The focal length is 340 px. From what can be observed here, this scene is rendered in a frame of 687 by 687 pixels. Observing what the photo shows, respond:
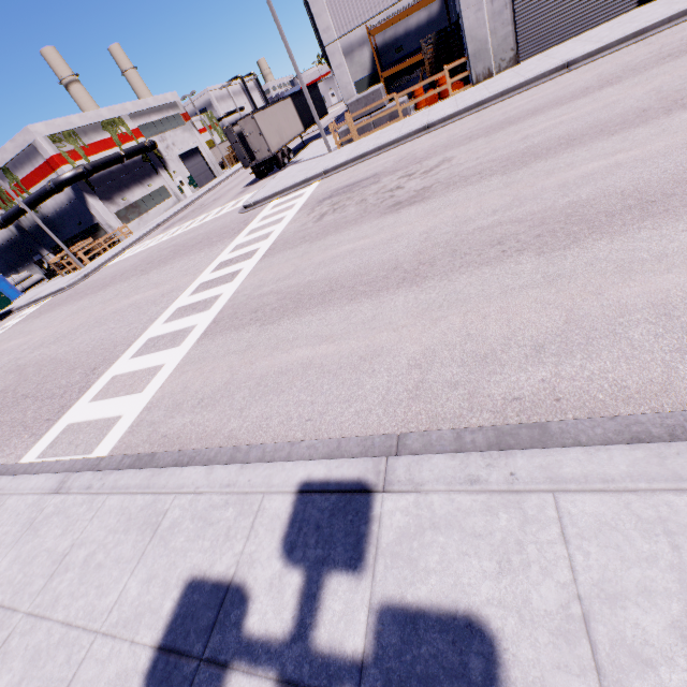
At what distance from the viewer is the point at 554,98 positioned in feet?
34.2

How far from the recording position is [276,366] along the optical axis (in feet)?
18.3

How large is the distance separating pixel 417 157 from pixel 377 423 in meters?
11.2

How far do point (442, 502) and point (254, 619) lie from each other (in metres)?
1.65

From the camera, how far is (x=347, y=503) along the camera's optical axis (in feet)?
9.69

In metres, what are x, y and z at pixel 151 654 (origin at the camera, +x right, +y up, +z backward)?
(-1.50, -2.43, -2.69)

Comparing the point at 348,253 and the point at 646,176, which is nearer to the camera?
the point at 646,176

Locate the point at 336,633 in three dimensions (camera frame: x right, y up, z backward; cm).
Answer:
(-5, -193, -228)

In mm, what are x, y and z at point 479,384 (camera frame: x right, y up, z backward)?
(1442, -439, -3648)

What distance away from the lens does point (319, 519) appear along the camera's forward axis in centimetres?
296

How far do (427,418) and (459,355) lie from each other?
0.94 metres

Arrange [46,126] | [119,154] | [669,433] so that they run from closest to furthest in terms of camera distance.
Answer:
1. [669,433]
2. [46,126]
3. [119,154]

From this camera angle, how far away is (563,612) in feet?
6.30

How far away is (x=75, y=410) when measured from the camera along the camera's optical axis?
25.1ft

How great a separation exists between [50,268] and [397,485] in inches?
1877

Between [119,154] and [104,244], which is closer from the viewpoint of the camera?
[104,244]

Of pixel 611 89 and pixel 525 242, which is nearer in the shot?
pixel 525 242

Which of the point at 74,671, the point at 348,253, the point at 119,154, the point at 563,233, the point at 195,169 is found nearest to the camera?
the point at 74,671

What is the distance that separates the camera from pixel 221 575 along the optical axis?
294cm

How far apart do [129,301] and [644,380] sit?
1569 cm

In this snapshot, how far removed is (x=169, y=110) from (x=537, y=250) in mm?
55594

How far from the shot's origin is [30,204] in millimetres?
33406

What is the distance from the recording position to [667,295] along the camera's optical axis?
3.51 meters
